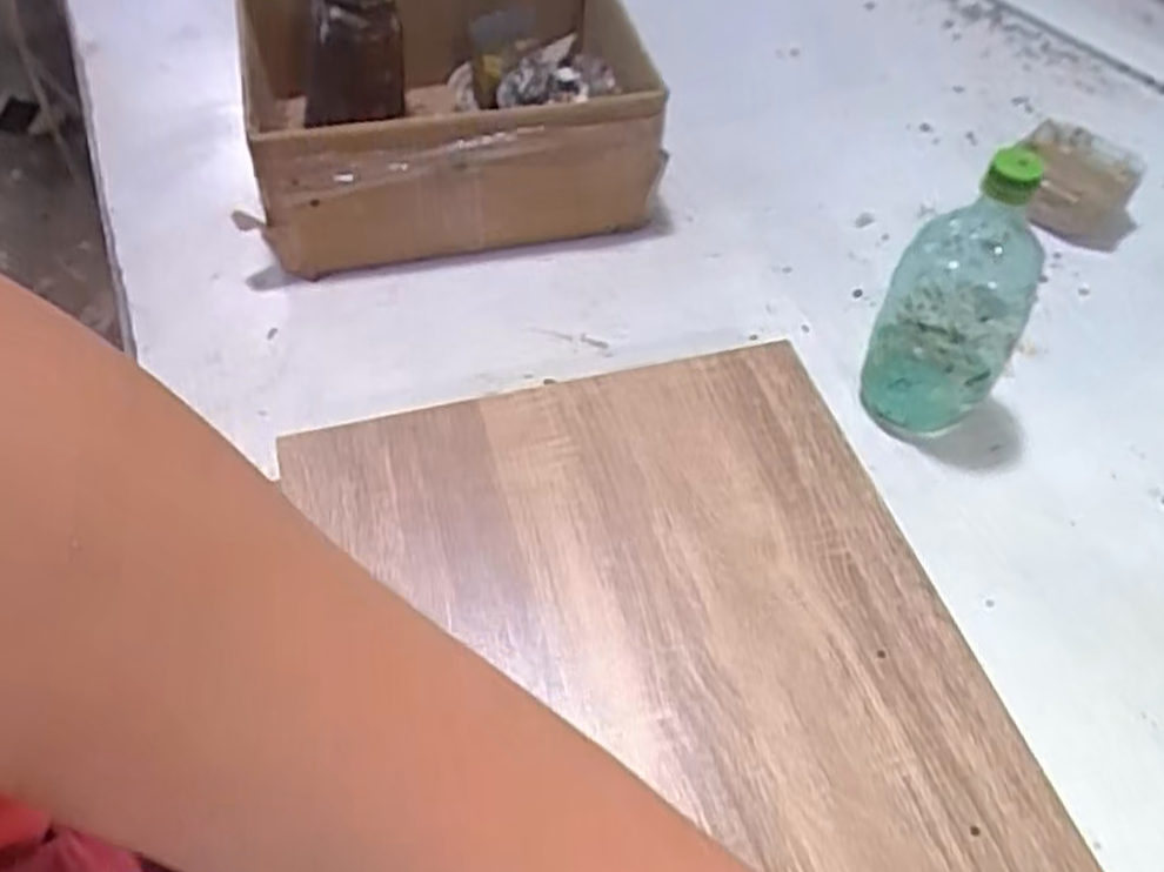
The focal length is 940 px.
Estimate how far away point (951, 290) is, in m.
0.566
